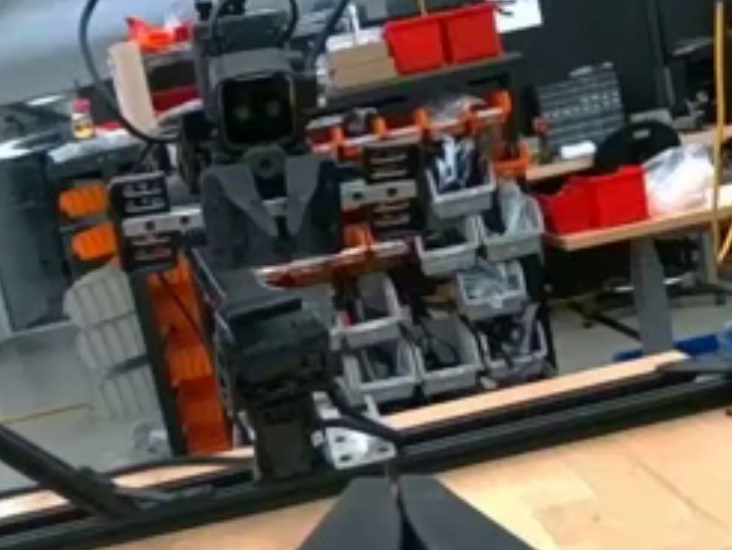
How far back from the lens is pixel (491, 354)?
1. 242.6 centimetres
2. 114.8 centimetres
1.

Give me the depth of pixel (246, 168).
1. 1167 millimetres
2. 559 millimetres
2.

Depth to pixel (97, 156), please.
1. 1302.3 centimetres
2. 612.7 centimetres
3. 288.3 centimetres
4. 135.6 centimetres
3.

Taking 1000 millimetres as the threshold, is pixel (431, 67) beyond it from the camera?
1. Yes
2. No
1.

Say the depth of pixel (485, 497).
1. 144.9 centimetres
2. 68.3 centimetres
2.

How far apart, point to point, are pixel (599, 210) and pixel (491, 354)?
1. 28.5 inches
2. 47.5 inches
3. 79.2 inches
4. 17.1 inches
4.

